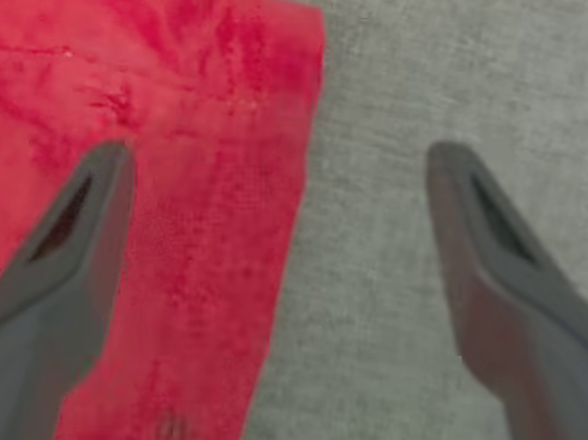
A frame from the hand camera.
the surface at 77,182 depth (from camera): 3.8in
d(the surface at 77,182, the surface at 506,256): 2.1in
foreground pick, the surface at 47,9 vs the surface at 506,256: the surface at 506,256
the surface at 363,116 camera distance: 5.6in
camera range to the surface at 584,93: 6.0in
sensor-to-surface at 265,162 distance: 5.3in
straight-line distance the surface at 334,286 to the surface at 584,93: 2.6in
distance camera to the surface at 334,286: 5.7in
